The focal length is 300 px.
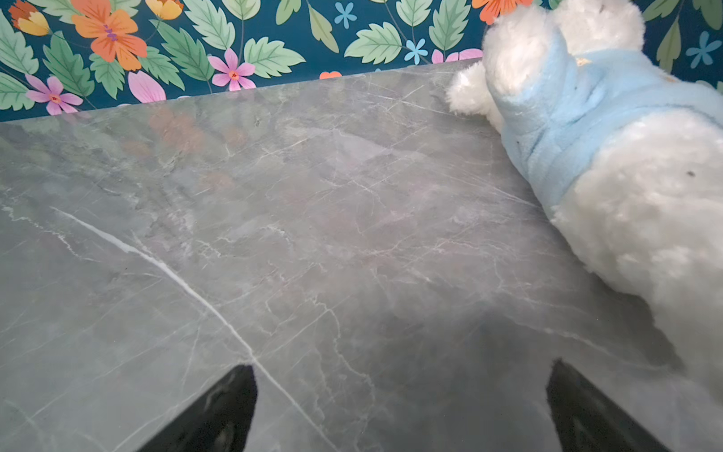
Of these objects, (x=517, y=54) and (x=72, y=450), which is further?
(x=72, y=450)

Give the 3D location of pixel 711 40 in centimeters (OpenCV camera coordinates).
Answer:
(30.8, -15.2, 22.9)

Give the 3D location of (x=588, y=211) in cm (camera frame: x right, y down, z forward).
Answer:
(11.3, -0.7, 13.9)

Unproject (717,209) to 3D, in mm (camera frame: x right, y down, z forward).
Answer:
(128, -5, 96)

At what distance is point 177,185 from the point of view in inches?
12.02

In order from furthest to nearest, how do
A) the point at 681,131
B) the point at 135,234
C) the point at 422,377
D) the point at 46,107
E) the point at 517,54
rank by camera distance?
the point at 46,107
the point at 135,234
the point at 422,377
the point at 517,54
the point at 681,131

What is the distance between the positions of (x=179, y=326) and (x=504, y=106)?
239 millimetres

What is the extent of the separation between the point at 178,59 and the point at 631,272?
0.479m

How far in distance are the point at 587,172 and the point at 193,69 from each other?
0.439 meters

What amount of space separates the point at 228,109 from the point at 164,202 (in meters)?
0.155

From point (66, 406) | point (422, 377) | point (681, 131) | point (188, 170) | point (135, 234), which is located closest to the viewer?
point (681, 131)

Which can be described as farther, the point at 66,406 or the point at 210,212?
the point at 210,212

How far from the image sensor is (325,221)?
9.77 inches

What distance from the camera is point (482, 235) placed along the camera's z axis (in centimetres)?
21.5

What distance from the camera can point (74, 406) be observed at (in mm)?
192

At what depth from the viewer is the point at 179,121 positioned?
38.6 centimetres

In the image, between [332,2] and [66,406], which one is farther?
[332,2]

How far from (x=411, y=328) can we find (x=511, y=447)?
71 millimetres

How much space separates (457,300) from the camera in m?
0.190

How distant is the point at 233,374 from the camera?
0.102 meters

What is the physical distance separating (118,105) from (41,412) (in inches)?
14.70

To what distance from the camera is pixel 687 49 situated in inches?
9.81

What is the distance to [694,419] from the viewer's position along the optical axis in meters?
0.135
